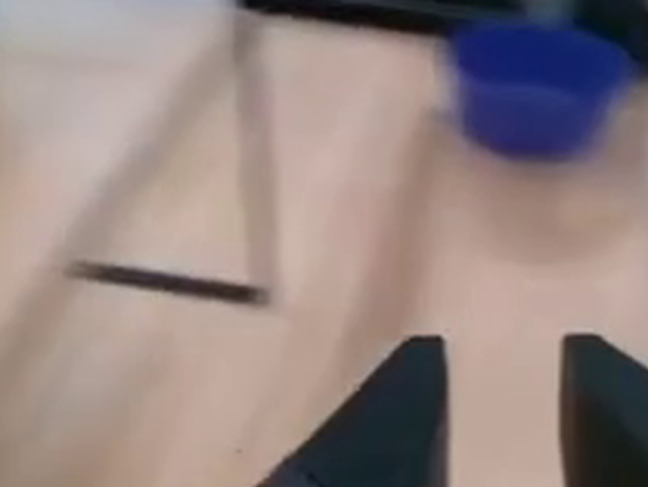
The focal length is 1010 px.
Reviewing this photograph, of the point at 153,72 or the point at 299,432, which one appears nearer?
the point at 153,72

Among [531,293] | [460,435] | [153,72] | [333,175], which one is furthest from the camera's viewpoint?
[333,175]

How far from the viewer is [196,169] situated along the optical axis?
1.937 feet

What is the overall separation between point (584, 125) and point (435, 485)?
54.9cm

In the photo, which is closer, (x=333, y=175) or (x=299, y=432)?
(x=299, y=432)

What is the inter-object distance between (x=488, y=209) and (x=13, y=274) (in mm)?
345

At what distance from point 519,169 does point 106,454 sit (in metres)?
0.306

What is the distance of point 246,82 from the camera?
26.85 inches

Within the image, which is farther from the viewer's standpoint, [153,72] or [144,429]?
[144,429]

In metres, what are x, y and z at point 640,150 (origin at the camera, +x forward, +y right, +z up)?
(0.624, 0.202, 0.059)

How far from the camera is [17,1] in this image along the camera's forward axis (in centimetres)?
40.1

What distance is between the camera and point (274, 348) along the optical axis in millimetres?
465

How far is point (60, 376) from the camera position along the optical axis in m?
0.448

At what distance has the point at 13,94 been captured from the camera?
13.46 inches

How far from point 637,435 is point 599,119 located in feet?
1.834

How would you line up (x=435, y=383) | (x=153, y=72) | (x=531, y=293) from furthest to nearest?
(x=531, y=293), (x=153, y=72), (x=435, y=383)

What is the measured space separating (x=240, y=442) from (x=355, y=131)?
0.872ft

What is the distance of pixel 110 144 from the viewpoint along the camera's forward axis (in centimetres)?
31.9

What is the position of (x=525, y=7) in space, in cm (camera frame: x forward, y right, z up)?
(76.7, 15.7, 18.3)

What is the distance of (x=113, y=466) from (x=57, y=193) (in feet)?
0.496

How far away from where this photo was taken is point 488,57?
65.1 cm

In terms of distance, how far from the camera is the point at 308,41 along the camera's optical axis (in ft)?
2.420

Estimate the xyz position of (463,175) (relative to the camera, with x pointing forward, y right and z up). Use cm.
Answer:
(59.2, 8.4, 4.1)
